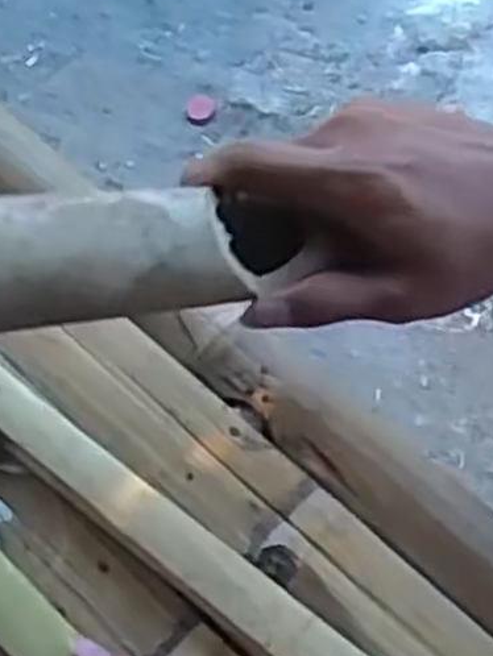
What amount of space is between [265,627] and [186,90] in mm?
1090

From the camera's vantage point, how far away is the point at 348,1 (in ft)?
4.881

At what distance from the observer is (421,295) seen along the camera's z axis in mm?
379

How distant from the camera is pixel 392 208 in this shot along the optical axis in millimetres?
363

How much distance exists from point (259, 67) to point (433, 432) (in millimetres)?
572

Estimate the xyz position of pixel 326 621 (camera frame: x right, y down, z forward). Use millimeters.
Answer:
(34, 127, 437)

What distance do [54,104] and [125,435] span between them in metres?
0.997

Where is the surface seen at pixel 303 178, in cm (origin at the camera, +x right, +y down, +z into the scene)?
(2.0, -5.3, 36.0)

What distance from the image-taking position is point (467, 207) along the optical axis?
0.372 metres

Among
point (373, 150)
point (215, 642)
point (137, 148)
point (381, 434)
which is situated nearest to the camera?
point (373, 150)

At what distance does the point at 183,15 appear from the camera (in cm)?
145.2

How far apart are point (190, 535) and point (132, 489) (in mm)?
33

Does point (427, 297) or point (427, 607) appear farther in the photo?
point (427, 607)

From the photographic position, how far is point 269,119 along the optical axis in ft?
4.443

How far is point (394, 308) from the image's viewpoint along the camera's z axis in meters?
0.380

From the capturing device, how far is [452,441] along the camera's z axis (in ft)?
3.917

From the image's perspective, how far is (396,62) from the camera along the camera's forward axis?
142.5cm

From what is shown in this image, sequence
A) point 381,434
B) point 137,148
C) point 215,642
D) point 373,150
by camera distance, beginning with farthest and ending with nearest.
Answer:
point 137,148, point 381,434, point 215,642, point 373,150

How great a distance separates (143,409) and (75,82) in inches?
39.68

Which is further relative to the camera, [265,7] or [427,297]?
[265,7]

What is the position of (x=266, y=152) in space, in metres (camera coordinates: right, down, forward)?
(0.007, -0.063, 0.360)

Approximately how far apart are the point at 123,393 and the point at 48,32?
106.6 centimetres

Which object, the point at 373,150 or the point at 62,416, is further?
the point at 62,416
